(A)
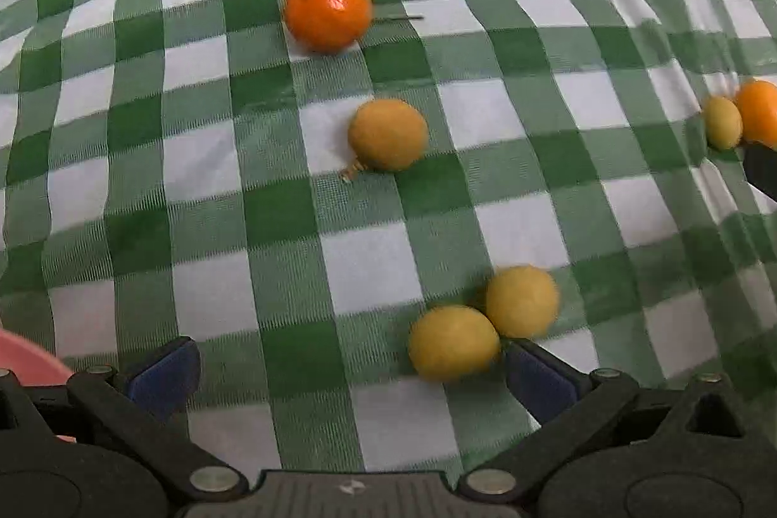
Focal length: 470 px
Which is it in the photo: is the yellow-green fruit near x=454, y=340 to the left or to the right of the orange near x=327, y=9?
right
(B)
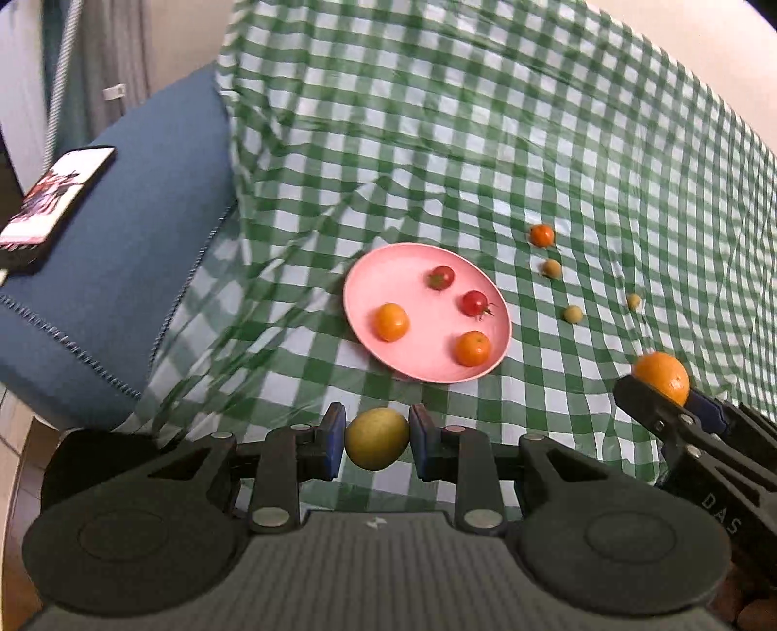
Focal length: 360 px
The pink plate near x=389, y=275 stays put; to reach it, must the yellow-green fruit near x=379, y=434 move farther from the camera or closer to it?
farther
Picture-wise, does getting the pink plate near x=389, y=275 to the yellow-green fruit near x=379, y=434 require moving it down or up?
down
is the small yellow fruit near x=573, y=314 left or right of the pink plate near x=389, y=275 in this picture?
right
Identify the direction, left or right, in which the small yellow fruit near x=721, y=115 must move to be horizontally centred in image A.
left
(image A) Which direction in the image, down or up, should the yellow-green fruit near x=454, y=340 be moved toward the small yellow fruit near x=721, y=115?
up
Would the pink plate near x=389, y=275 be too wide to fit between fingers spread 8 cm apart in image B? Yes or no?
yes
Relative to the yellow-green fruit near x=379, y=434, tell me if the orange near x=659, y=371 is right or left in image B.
right
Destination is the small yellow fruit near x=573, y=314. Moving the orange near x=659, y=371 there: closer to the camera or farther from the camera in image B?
farther
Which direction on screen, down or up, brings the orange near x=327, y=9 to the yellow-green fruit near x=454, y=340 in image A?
down
